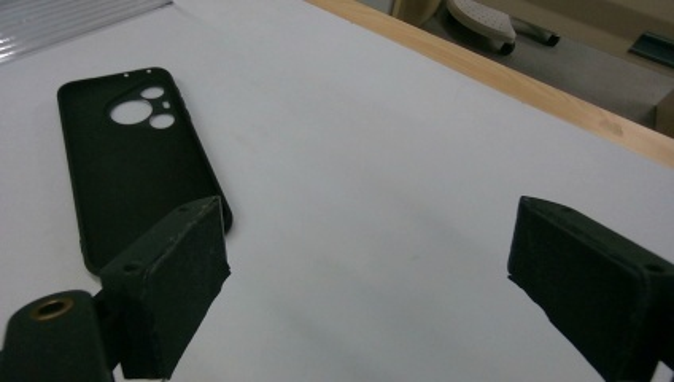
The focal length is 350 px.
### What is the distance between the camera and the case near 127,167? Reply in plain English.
Around 22.5 centimetres.

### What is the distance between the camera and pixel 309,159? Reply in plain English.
Around 25.2 centimetres.

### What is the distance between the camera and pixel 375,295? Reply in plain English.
Around 19.5 centimetres.

